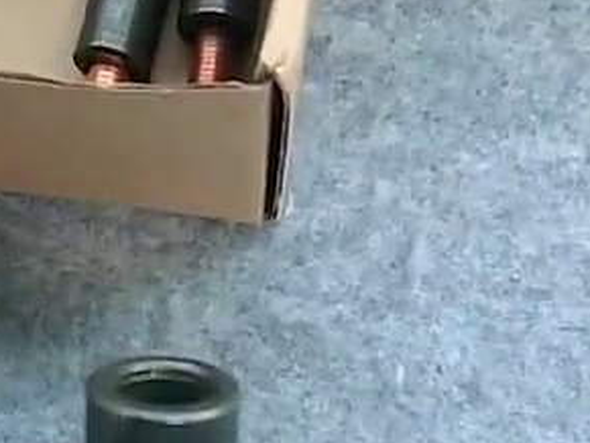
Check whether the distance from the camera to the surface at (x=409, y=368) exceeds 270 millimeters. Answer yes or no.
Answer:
No
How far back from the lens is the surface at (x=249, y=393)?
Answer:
194 millimeters
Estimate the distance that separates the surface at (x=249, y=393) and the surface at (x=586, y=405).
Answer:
73 millimeters
